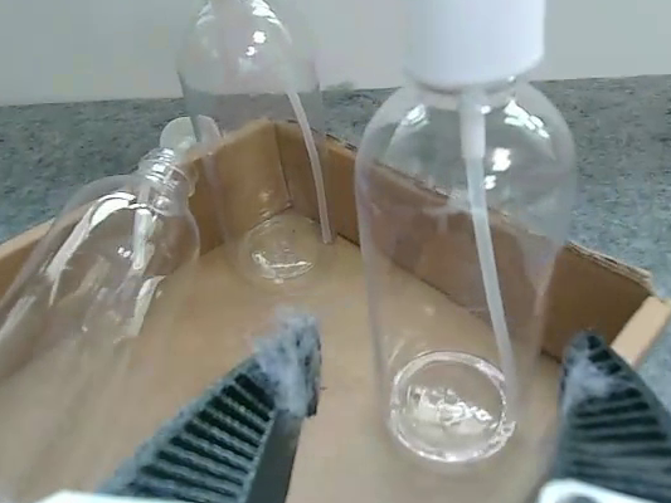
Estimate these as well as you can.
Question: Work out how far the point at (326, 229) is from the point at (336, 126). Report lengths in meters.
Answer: approx. 0.092 m

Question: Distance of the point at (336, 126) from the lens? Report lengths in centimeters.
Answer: approx. 29.5 cm

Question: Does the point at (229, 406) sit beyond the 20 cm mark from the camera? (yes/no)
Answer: no

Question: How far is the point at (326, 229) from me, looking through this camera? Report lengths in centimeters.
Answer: approx. 22.2 cm

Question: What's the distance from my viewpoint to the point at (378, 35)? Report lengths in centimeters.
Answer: approx. 30.7 cm

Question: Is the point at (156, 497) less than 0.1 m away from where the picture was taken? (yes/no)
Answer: yes

